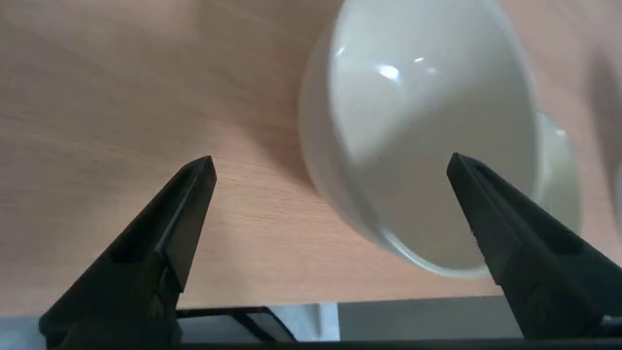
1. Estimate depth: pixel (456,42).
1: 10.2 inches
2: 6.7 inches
2
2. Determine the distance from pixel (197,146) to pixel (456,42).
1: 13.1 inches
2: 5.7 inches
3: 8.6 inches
2
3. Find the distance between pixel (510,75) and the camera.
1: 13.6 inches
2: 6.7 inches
2
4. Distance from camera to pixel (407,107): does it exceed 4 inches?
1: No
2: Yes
2
